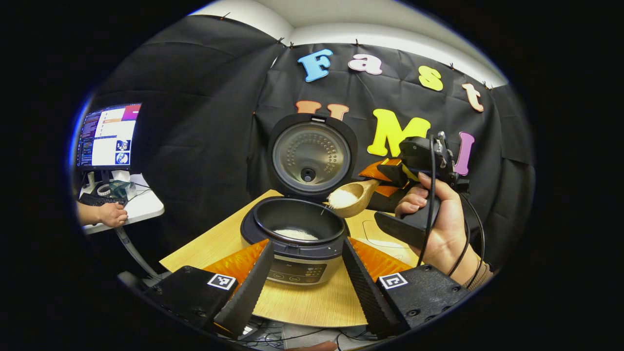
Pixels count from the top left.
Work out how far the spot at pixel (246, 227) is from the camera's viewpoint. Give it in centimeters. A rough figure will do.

23

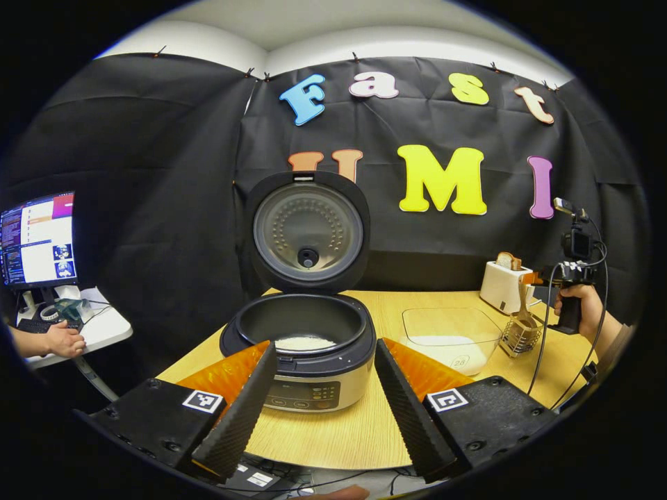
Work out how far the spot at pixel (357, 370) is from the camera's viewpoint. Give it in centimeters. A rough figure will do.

20

